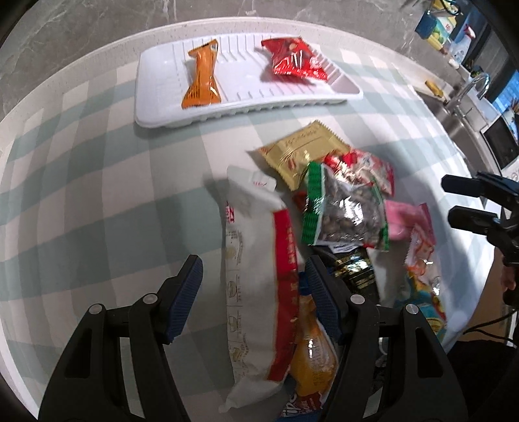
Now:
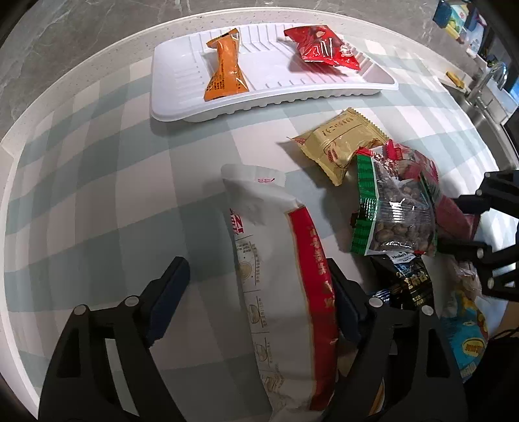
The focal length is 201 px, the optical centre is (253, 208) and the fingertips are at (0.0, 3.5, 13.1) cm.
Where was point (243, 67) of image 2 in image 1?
[219, 77]
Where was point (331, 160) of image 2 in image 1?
[290, 167]
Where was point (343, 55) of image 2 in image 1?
[311, 67]
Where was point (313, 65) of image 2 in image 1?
[284, 75]
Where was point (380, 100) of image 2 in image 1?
[345, 108]
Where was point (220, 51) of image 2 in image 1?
[198, 62]
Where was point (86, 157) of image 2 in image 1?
[75, 154]
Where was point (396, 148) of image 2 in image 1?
[352, 153]
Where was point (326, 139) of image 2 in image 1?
[288, 149]
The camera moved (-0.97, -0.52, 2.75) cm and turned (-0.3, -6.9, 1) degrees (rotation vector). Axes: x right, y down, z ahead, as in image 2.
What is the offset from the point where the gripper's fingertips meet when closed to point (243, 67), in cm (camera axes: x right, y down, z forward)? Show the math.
Match in image 1: (219, 77)
Lens distortion: too large to triangulate
Estimated depth: about 20.6 cm
Right of the camera: about -1.3 cm
Down from the camera: about -17.6 cm
From the fingertips = (right, down, depth) - fingertips = (-1.3, -17.6, 20.6) - (0.0, 3.5, 13.1) = (-1.3, -21.1, 7.5) cm
Is that point where the fingertips would close? no
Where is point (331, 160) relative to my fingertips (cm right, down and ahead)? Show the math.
Match in image 1: (290, 167)
Lens distortion: too large to triangulate
Estimated depth: about 13.9 cm
Right of the camera: about 5.8 cm
Down from the camera: about -3.6 cm
From the fingertips = (right, down, depth) - fingertips = (5.8, -3.6, 13.9) - (0.0, 3.5, 13.1) = (5.8, -7.1, 0.8) cm
Is that point where the fingertips would close? no
